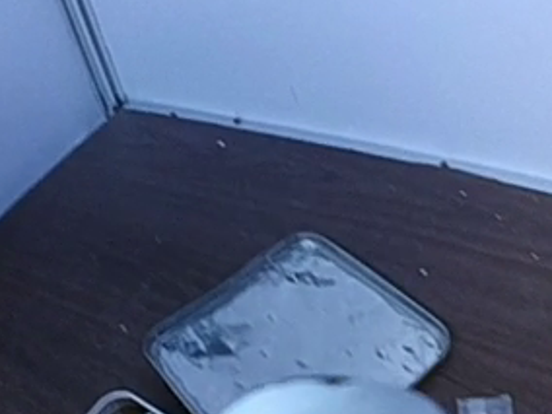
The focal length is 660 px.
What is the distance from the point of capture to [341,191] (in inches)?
25.40

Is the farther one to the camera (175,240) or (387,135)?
(387,135)

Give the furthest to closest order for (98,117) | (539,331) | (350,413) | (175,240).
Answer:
1. (98,117)
2. (175,240)
3. (539,331)
4. (350,413)

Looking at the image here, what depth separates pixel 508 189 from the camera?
23.62 inches

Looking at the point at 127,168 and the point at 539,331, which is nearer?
the point at 539,331

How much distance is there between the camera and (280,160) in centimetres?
70.9

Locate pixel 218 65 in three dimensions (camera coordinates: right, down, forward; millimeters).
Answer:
(-69, -168, 769)

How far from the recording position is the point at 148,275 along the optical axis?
0.612 meters

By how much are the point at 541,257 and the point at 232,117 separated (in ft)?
1.360

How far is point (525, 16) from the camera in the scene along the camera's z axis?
20.39 inches

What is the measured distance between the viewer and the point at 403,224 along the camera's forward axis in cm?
59.3

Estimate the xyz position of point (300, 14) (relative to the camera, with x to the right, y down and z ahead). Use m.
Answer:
(0.023, -0.197, 0.656)

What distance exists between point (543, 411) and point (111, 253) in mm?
430

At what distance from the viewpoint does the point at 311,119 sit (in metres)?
0.743

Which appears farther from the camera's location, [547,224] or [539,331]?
[547,224]

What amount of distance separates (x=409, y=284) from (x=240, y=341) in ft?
0.481

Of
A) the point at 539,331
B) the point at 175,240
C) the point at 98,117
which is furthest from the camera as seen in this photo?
the point at 98,117

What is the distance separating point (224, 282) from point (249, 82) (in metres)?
0.274

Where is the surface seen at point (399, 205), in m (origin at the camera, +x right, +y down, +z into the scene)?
(0.116, -0.002, 0.615)

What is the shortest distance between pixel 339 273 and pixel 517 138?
8.66 inches

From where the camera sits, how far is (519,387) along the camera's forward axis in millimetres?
438

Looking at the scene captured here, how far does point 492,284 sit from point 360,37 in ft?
0.902

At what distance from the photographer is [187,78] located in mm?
814
